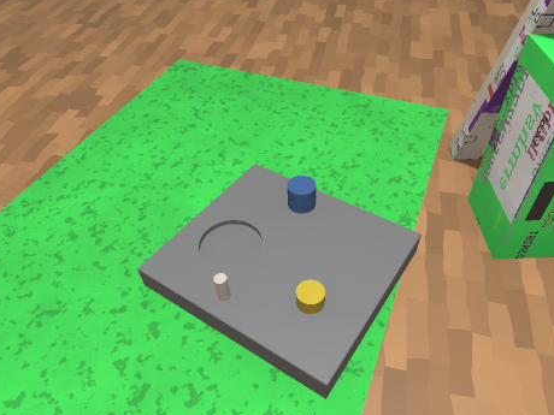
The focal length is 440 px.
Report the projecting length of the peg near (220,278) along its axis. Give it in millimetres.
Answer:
18
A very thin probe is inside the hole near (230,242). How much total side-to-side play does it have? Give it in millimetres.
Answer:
42
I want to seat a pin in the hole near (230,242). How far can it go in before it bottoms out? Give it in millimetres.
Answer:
4
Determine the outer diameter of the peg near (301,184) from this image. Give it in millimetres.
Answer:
20
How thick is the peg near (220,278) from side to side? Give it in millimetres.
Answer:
8
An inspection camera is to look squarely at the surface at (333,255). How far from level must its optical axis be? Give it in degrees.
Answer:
90
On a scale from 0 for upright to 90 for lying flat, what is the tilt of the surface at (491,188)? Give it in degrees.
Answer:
0
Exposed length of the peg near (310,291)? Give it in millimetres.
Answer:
10
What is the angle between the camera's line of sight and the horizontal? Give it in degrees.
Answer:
45
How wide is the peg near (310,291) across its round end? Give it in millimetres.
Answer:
17
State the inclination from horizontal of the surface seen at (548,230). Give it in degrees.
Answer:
90
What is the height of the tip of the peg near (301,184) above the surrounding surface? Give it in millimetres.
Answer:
18
